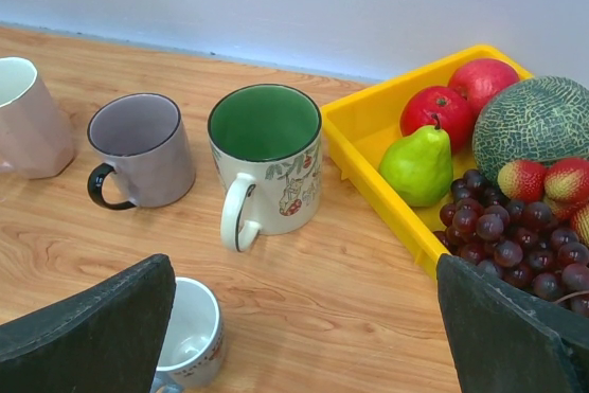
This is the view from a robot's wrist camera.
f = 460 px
**If the wrist camera were rolled a half turn about its viewing axis before the shot, which side of the green pear would the netted melon appear on, right or left?**
left

**In a mirror-image copy of this photo, is the netted melon to the right or left of the green pear?**
left

